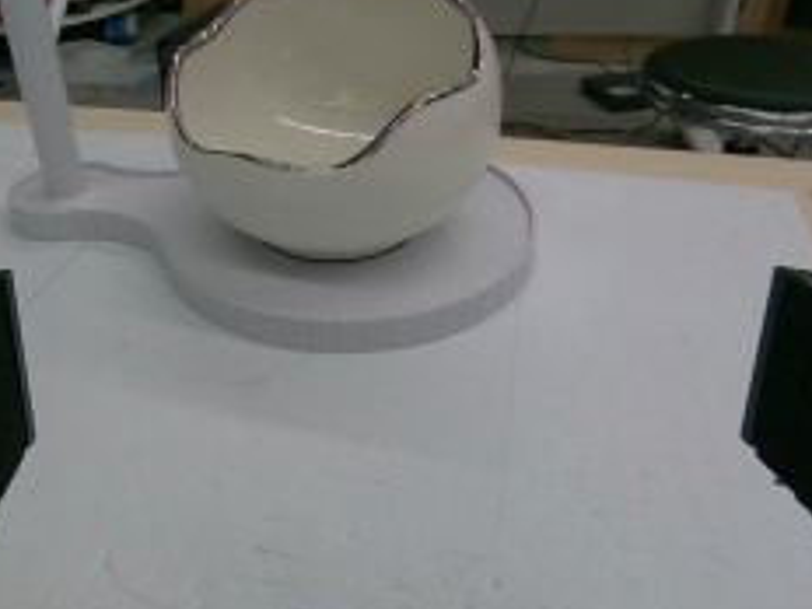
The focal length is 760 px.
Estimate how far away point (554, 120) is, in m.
2.017
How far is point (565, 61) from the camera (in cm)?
213.0
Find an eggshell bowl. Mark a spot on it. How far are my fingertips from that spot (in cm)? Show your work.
Where the fingertips would meet: pixel (363, 313), depth ≈ 11.2 cm
Eggshell bowl: pixel (334, 92), depth ≈ 33.5 cm
Ahead = object depth - fingertip depth = 33.5 - 11.2 = 22.3 cm
Right of the fingertips ≈ 0.5 cm
Down from the fingertips ≈ -8.4 cm
Distance = sqrt(ahead^2 + right^2 + down^2) = sqrt(22.3^2 + 0.5^2 + (-8.4)^2) = 23.8 cm
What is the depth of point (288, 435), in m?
0.252
